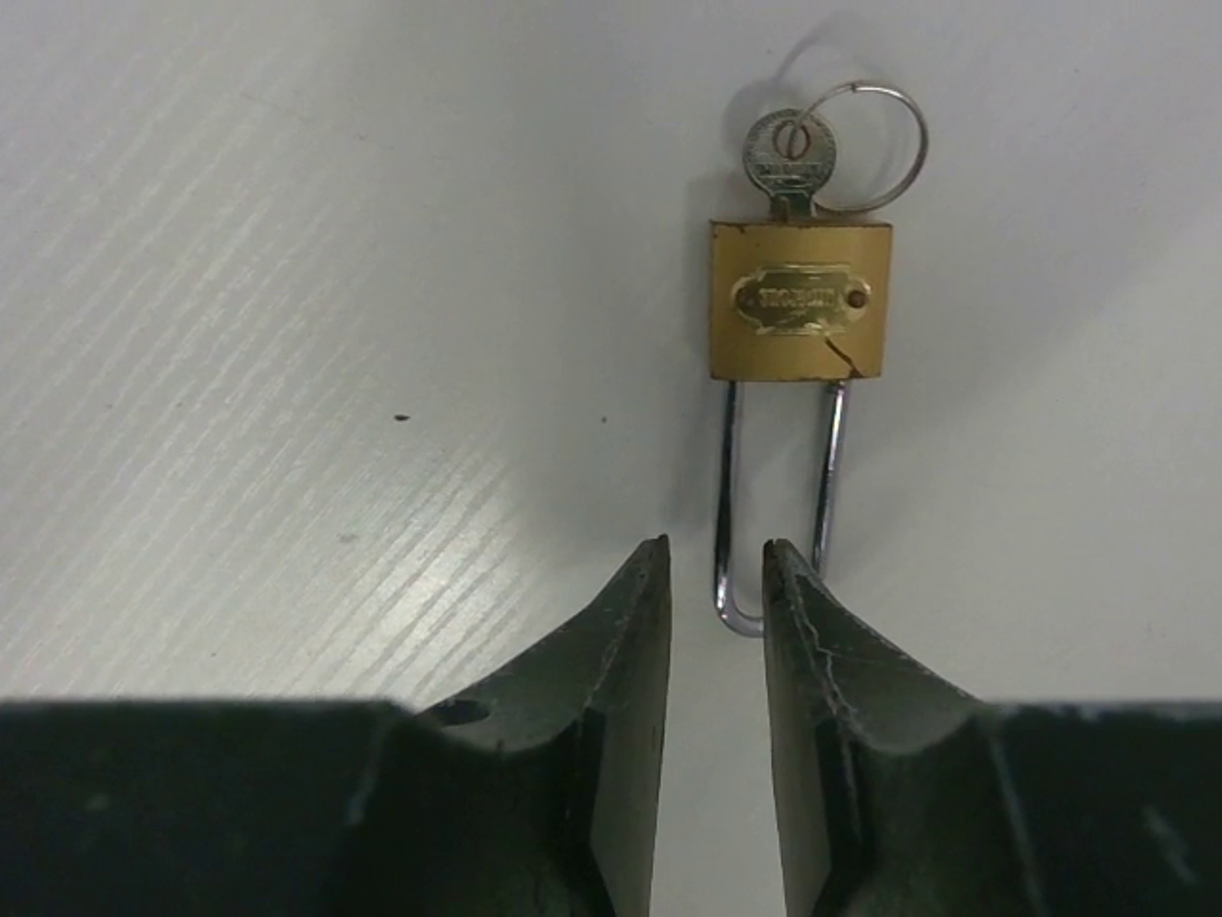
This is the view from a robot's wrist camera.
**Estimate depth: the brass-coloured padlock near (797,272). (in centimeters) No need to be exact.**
13 centimeters

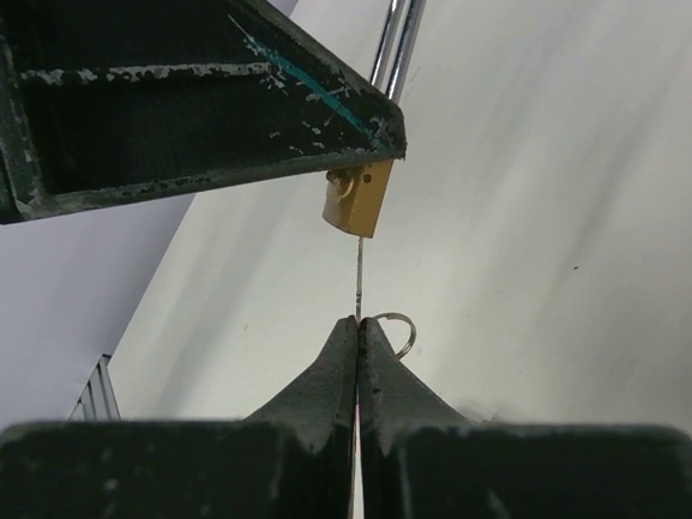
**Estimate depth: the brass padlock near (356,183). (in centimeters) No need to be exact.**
13 centimeters

